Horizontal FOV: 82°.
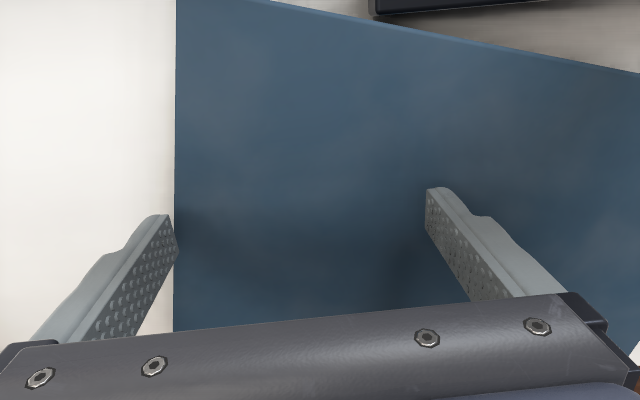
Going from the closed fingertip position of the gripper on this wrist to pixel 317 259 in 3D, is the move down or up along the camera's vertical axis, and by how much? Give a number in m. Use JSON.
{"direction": "down", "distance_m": 0.021}

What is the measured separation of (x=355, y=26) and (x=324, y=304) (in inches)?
5.41

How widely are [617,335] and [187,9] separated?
0.950 ft

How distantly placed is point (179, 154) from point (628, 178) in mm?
212

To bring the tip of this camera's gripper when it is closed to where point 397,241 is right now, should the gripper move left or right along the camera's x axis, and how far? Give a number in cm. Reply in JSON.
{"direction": "right", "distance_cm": 4.8}

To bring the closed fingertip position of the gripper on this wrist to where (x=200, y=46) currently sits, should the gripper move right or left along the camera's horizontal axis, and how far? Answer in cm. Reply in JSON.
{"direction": "left", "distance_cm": 3.8}

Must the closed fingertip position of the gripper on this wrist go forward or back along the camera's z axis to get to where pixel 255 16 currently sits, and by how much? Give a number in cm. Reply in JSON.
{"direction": "back", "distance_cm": 2.4}

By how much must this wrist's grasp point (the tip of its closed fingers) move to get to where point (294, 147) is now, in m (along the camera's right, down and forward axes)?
(-0.003, -0.032, -0.001)

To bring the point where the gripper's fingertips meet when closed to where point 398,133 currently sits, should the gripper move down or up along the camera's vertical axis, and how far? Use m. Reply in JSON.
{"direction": "up", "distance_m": 0.039}

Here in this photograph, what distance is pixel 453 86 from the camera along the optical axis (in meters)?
0.155

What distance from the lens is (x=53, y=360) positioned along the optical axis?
71mm

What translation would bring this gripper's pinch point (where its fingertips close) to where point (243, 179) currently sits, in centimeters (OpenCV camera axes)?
(-2.6, -1.9, 0.4)

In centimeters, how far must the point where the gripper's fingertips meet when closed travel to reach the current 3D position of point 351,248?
3.7

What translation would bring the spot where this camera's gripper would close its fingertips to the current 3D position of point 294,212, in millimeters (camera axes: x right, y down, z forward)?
(-4, -3, 13)

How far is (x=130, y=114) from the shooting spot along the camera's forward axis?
0.184 meters

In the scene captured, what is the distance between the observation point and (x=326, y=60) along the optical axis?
14.8 centimetres

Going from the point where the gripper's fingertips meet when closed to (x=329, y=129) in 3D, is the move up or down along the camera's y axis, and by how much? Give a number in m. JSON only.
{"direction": "up", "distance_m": 0.040}

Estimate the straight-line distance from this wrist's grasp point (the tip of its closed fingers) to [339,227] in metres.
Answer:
0.026

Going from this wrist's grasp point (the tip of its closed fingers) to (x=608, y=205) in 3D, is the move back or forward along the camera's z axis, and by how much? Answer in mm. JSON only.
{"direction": "forward", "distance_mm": 21}

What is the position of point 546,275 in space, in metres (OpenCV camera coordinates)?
(0.062, 0.021, 0.101)
